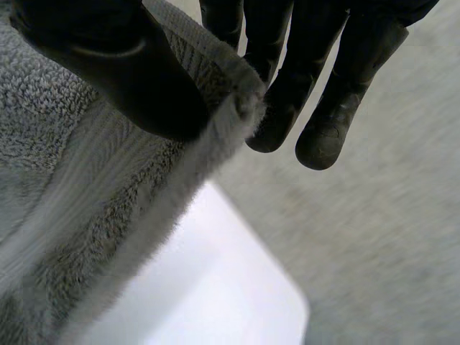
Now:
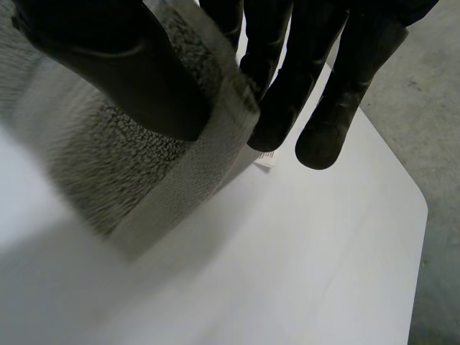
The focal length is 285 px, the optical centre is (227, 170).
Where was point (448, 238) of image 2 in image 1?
[329, 335]
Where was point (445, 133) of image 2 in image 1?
[311, 249]
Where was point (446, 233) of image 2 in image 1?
[327, 331]
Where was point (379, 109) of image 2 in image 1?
[263, 228]
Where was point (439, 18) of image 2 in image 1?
[292, 167]
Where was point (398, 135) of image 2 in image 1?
[279, 249]
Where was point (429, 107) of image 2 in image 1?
[297, 229]
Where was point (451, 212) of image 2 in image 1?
[327, 312]
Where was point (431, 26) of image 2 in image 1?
[288, 172]
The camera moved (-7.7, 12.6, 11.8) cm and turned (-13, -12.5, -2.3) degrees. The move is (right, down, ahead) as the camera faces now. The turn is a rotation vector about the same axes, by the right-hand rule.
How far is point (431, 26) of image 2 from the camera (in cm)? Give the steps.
Same point in image 1: (288, 172)
Lens distortion: small
With the camera's turn undone = (288, 172) rotated by (13, 12.5, 2.3) degrees = (361, 108)
Parallax in y = 108 - 26 = 82 px
Pixels from centre = 108 - 170 = -62 px
Depth = (focal length * move down - pixels from centre * move ahead) / parallax = (285 * 12.6 - (-62) * 11.8) / 82 = (3591 - (-731.6)) / 82 = 4322.6 / 82 = 52.7 cm
